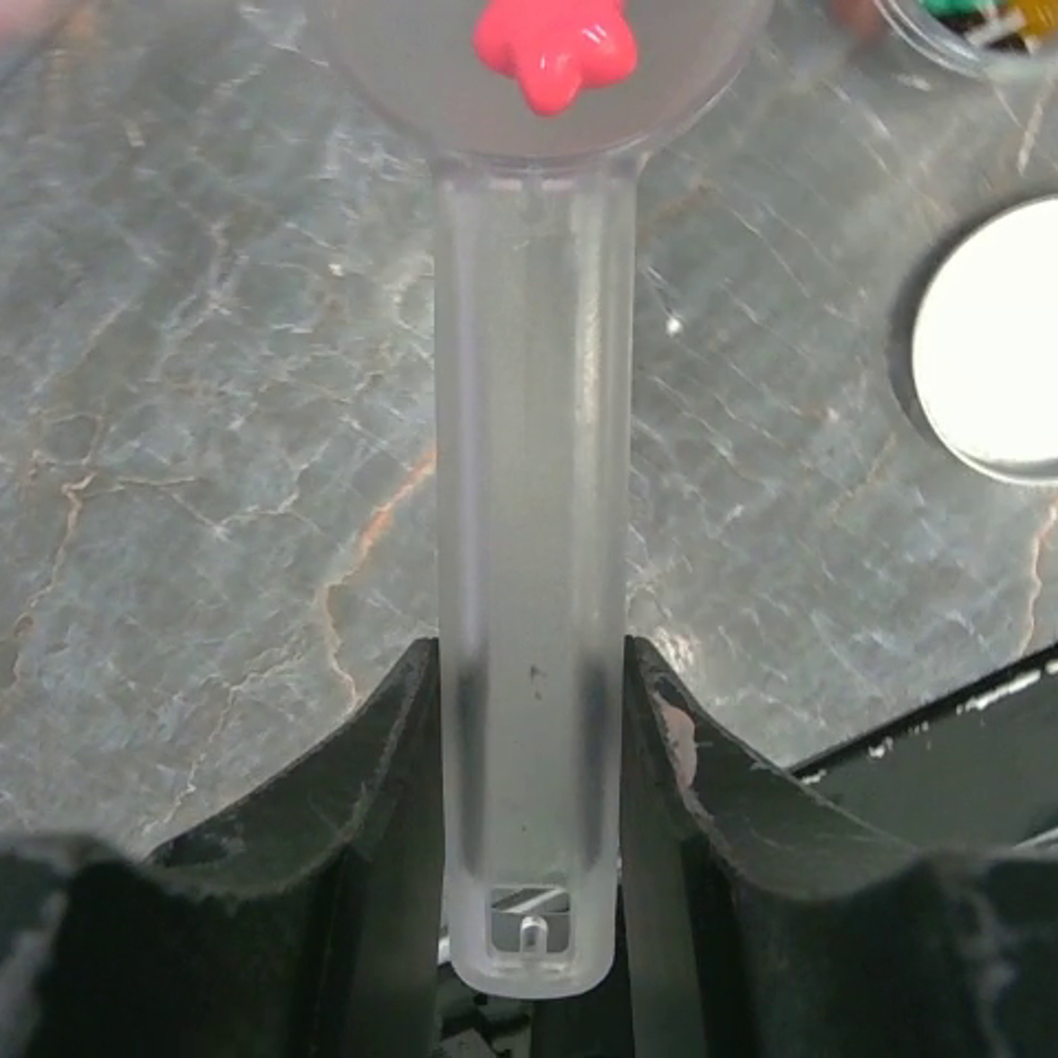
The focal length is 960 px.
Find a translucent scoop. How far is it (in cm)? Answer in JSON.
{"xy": [534, 175], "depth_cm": 10.7}
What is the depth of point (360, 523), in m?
0.326
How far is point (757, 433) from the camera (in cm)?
30.7
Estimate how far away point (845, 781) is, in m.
0.346
